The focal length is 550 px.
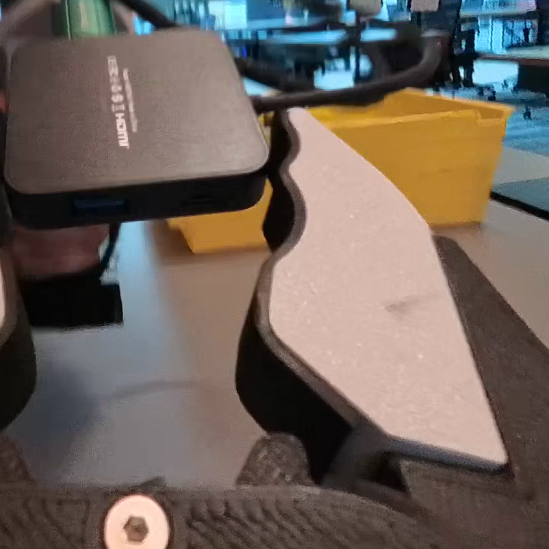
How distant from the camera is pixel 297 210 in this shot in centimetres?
9.8

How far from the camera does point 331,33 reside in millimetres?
4262

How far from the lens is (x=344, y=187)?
10.5 centimetres

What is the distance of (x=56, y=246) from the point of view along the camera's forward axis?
232mm

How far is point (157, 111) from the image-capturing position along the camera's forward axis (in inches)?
4.60

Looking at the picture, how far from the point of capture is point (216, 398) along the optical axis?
306 millimetres

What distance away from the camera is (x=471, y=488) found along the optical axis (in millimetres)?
70

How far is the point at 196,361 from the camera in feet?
1.095

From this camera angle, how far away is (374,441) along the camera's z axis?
72 millimetres
